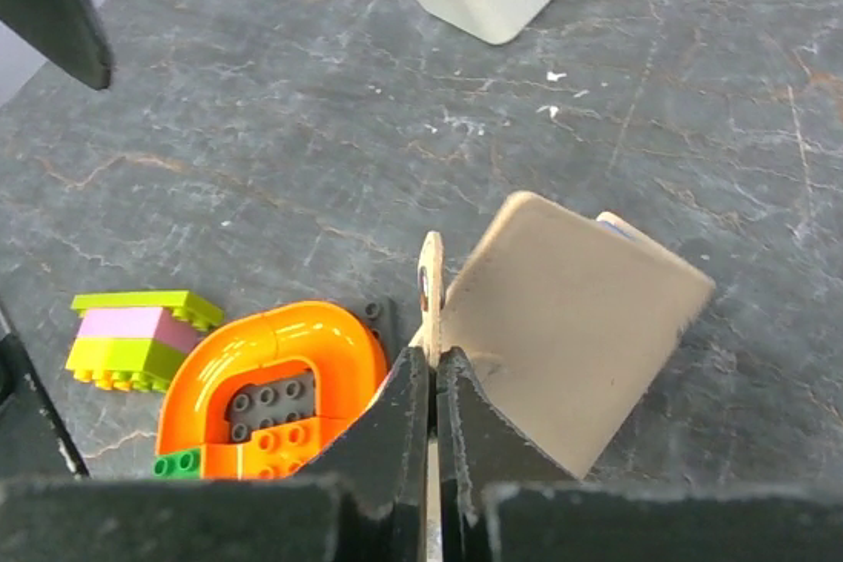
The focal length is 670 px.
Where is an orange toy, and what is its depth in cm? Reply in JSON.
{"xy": [303, 337], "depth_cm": 33.5}
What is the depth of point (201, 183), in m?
0.46
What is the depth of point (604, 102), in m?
0.35
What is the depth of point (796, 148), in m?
0.30
